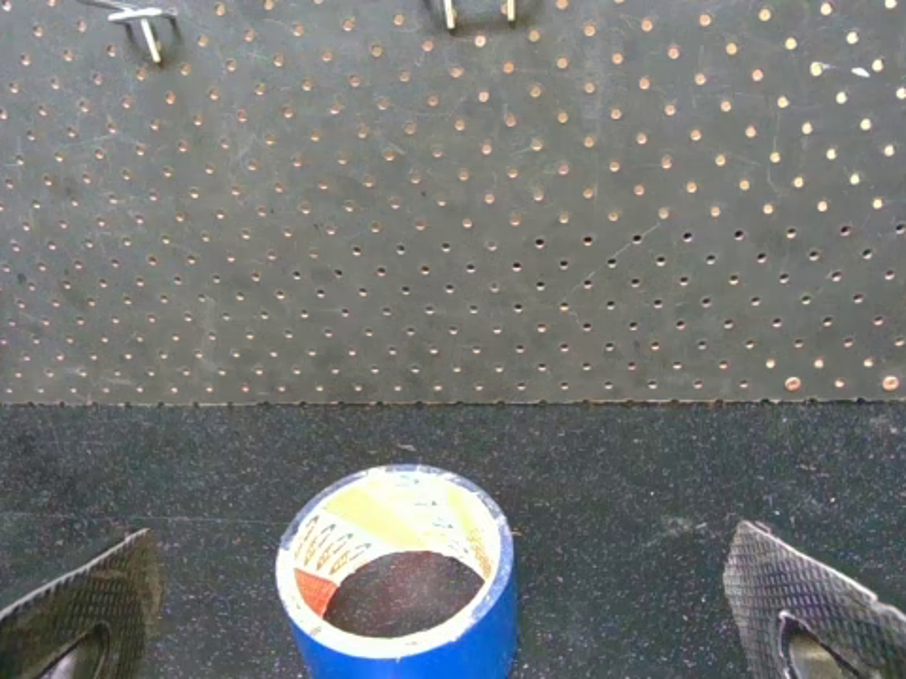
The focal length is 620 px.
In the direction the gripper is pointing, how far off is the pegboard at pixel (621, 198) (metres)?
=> Roughly 0.250 m.
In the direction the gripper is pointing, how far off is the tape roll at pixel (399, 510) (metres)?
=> Roughly 0.134 m.
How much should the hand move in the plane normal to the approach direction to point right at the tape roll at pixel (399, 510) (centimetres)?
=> 2.3 cm left, 12.2 cm down.
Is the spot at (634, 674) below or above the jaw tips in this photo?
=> Below.
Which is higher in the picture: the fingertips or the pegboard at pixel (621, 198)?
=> The pegboard at pixel (621, 198).
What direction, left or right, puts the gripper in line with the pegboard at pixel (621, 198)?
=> Right.
